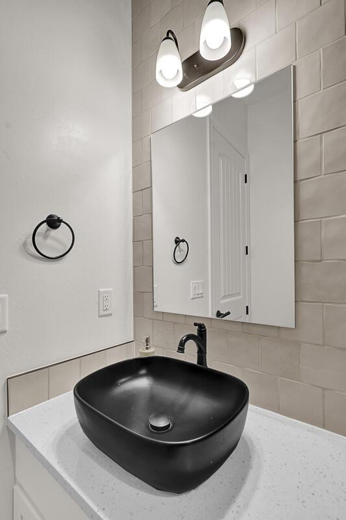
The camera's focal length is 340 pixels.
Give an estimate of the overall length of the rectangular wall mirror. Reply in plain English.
It's about 79.3 cm long.
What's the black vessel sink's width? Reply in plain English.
It's about 46.8 cm across.
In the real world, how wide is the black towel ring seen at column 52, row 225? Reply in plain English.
I'd estimate 15.2 cm.
